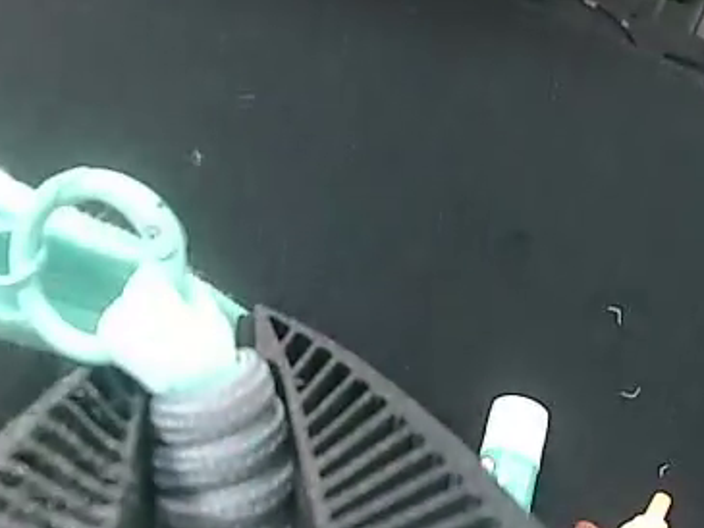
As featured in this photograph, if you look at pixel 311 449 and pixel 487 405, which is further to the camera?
pixel 487 405

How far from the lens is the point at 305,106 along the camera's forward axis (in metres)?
0.417

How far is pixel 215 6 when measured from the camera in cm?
45.3

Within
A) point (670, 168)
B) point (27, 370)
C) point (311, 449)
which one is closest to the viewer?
point (311, 449)

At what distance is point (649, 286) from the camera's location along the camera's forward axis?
1.234 feet

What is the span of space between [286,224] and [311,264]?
23 millimetres

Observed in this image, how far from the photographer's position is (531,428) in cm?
32.2

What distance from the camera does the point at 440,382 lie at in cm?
33.8

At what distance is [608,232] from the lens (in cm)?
39.1

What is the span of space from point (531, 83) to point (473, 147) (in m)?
0.058

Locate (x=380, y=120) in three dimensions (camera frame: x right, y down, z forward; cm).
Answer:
(1.4, -6.9, 41.7)

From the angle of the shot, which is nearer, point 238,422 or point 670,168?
point 238,422

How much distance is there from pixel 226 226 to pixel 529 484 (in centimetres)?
15.8

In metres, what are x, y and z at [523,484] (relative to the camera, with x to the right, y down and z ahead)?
(0.058, 0.075, 0.308)

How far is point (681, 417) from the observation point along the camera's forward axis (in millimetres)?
342

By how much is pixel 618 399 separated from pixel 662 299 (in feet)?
0.179

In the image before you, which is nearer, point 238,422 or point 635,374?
point 238,422

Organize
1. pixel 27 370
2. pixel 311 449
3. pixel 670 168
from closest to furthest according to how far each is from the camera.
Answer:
pixel 311 449 < pixel 27 370 < pixel 670 168

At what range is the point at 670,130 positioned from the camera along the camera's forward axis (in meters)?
0.434

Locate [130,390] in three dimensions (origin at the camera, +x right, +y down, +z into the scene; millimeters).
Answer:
(-29, 17, 116)

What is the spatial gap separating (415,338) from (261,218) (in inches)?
3.31

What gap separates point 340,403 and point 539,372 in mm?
243

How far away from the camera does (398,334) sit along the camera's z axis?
34.9 cm
